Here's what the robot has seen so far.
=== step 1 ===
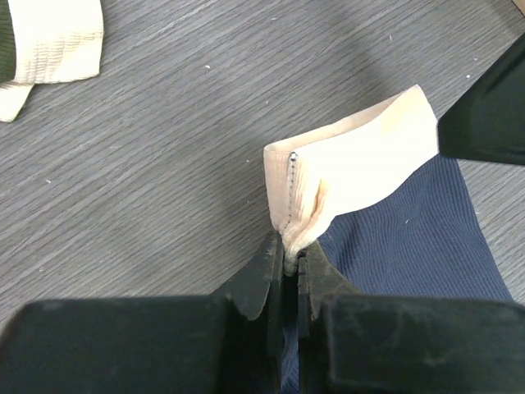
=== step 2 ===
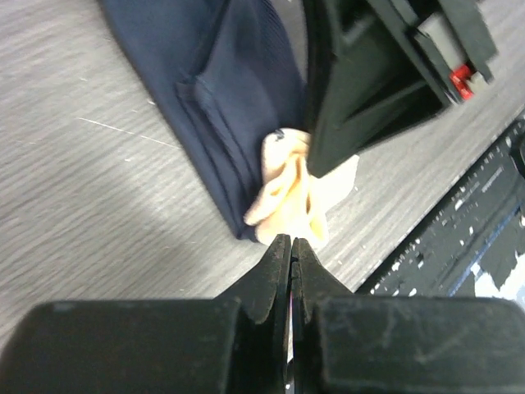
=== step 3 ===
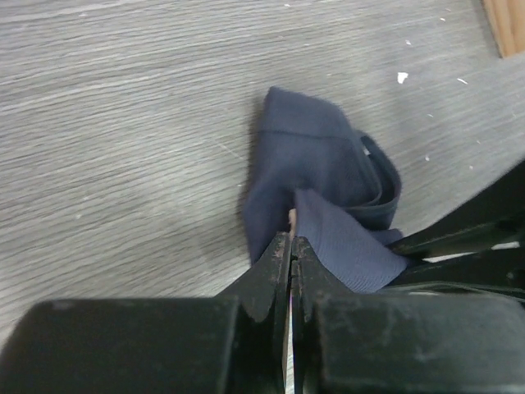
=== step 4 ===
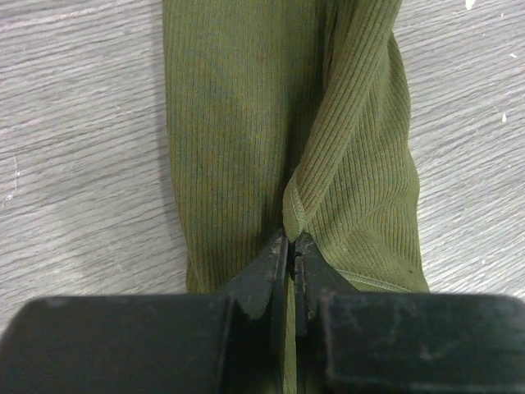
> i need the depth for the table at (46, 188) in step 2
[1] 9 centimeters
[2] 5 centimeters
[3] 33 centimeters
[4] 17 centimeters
4
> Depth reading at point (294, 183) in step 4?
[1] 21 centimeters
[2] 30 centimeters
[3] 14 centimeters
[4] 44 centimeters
3
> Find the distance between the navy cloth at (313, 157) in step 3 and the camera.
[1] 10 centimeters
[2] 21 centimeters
2
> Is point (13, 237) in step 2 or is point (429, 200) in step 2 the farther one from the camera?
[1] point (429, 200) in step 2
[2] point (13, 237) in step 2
1
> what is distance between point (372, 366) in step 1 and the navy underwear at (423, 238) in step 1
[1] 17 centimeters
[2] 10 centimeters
1
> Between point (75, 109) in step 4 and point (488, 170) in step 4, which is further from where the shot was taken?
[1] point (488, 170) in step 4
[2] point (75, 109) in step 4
1
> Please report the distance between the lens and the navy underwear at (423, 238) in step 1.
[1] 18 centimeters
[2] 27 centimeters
1
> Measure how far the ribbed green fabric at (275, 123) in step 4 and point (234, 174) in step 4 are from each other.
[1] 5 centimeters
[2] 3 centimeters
2
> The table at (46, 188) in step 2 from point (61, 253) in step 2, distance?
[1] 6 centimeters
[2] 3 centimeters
2
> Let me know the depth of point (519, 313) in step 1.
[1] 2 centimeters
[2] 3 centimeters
2
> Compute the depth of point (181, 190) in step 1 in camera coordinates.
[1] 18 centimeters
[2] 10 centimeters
1
